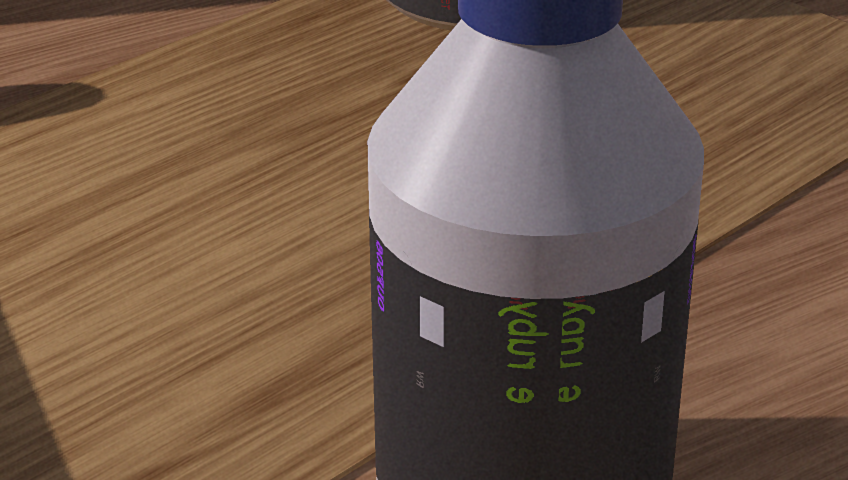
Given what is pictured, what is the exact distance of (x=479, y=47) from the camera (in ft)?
0.987

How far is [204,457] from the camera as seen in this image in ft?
1.273

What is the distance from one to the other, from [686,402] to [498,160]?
0.132 m

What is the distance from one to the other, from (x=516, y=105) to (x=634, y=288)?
0.041 metres

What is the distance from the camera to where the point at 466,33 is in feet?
1.000

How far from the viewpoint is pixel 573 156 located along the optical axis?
296 millimetres

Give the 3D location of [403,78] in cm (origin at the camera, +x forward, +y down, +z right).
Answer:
(54.4, -5.2, -0.7)

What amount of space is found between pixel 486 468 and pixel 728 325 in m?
0.128

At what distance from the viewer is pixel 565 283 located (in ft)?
0.988

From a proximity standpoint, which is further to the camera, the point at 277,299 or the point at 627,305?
the point at 277,299

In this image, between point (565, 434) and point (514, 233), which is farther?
point (565, 434)

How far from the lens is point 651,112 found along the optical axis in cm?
30.6

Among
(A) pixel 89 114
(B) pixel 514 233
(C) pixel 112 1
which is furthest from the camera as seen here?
(C) pixel 112 1

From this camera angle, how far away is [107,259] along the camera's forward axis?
1.499 ft

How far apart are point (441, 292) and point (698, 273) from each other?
0.528 ft

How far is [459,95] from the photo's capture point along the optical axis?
0.302m

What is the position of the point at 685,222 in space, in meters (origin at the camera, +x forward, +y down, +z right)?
(0.311, -0.003, 0.049)

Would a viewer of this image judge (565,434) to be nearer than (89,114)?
Yes

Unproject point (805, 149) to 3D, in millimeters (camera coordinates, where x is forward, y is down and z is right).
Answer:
(505, -27, 115)

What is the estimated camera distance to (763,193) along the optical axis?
1.588 feet

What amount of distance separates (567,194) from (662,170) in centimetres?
2.0

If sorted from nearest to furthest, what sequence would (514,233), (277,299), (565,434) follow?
(514,233) → (565,434) → (277,299)

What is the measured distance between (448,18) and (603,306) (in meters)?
0.276
